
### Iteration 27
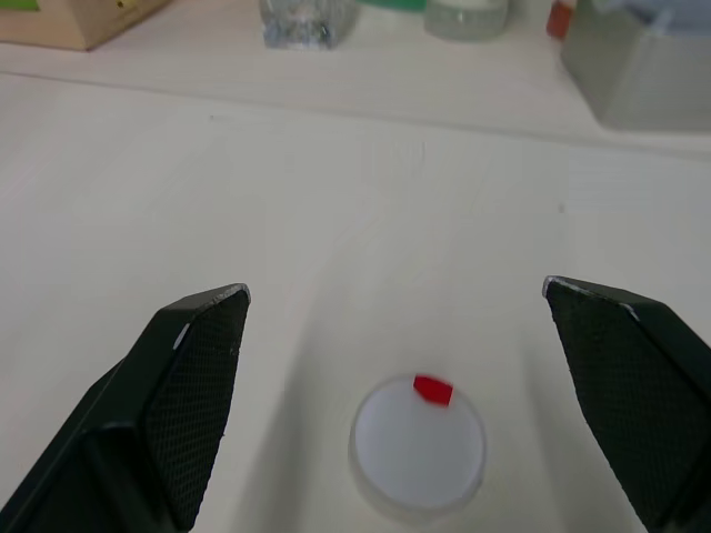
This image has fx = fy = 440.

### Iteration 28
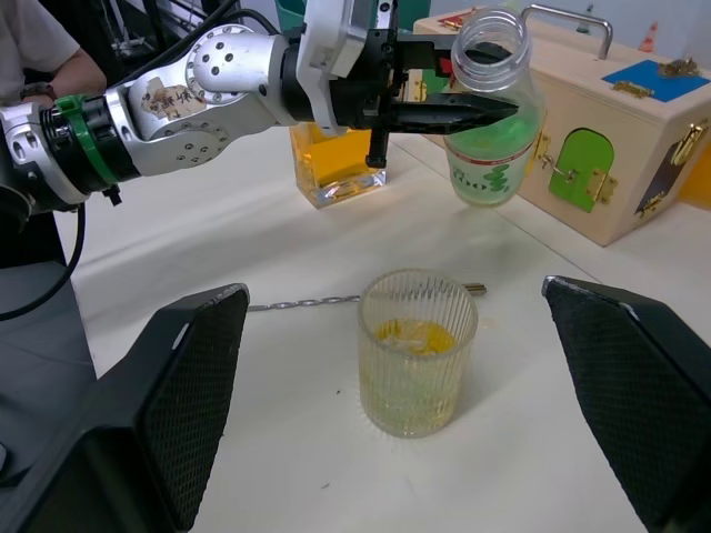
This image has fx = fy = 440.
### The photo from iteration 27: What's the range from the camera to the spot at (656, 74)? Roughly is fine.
approximately 219 millimetres

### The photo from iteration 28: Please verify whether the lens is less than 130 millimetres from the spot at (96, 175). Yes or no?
no

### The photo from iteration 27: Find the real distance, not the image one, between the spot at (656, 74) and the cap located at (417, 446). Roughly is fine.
approximately 224 millimetres

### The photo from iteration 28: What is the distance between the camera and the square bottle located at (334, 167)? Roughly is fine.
approximately 440 millimetres

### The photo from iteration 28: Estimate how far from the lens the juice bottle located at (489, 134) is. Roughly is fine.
approximately 286 millimetres

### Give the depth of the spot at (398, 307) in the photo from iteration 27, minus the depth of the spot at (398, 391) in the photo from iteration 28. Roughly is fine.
-87 millimetres

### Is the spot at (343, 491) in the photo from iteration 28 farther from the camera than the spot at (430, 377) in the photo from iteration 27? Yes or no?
yes

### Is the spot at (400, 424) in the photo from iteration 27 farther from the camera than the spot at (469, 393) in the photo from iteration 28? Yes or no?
no

